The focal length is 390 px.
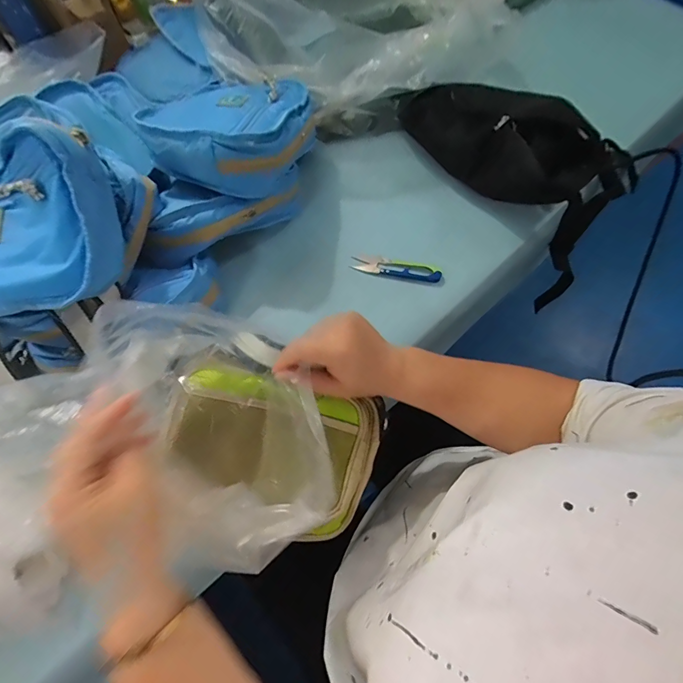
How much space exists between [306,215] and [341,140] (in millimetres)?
139

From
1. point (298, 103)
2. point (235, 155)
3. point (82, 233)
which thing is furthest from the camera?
point (298, 103)

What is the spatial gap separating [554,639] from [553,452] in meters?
0.120

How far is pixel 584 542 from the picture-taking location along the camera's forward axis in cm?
22.1

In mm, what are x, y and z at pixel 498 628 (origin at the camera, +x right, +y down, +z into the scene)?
(85, 156, 209)

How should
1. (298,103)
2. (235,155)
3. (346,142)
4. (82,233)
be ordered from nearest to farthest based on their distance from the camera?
(82,233) → (235,155) → (298,103) → (346,142)

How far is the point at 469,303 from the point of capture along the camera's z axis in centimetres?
52.8

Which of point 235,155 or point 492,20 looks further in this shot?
point 492,20

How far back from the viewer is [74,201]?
33.1cm

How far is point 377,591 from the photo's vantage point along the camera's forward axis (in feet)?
1.031

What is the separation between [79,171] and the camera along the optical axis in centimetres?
33.5

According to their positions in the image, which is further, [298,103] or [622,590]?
[298,103]

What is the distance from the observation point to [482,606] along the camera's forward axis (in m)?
0.222

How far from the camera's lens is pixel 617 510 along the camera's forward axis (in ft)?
0.737

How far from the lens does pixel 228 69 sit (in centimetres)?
60.1

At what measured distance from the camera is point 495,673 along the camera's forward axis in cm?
19.4

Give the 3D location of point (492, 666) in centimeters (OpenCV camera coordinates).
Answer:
(7.7, 16.6, 19.7)

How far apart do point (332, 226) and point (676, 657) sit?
20.14 inches

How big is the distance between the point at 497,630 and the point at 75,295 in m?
0.405

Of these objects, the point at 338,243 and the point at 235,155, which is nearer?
the point at 235,155

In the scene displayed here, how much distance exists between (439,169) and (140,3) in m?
0.582

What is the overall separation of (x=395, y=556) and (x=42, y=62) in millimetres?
752

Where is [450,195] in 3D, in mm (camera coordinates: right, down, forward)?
(155, -207, 546)
